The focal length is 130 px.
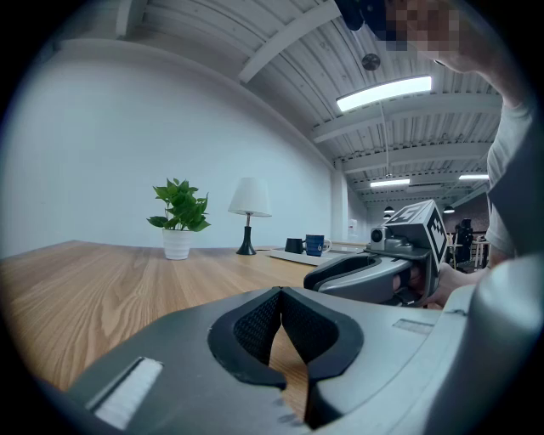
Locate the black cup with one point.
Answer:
[294, 245]

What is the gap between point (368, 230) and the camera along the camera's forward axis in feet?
15.460

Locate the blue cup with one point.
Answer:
(315, 244)

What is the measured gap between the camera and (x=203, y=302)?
16.9 centimetres
